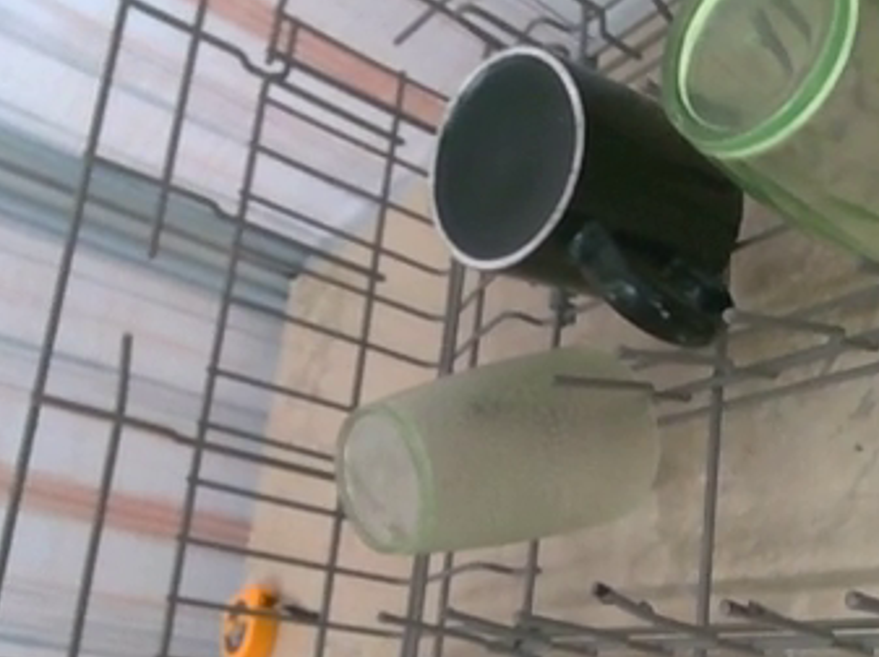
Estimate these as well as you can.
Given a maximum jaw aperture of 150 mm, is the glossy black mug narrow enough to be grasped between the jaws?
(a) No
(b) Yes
b
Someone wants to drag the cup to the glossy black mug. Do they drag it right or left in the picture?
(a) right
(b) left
b
